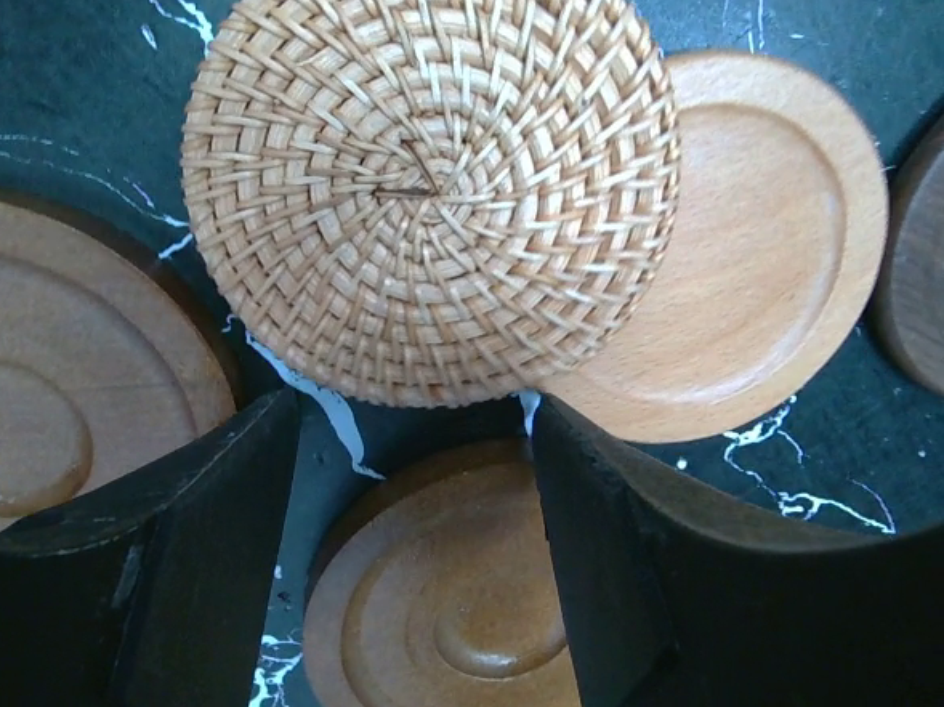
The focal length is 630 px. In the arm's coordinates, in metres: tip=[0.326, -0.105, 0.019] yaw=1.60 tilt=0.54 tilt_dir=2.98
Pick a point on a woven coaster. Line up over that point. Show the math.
Woven coaster: at (433, 148)
Spot straight below the gripper: (410, 400)
Error right in the picture ≈ 0.003 m
Error up in the picture ≈ 0.060 m
Picture right, in the arm's axes = (cos(yaw), sin(yaw)) = (cos(1.60), sin(1.60)) = (-0.029, 1.000)
Picture up, in the arm's axes = (-sin(yaw), cos(yaw)) = (-1.000, -0.029)
Move = error right × picture right + error up × picture up = 0.003 × (-0.029, 1.000) + 0.060 × (-1.000, -0.029) = (-0.060, 0.001) m
Target = tip + move = (0.326, -0.105) + (-0.060, 0.001) = (0.266, -0.104) m
Length of the move = √((-0.060)² + 0.001²) = 0.060 m
Lined up already (within 0.02 m)? 0.060 ≥ 0.02, so no
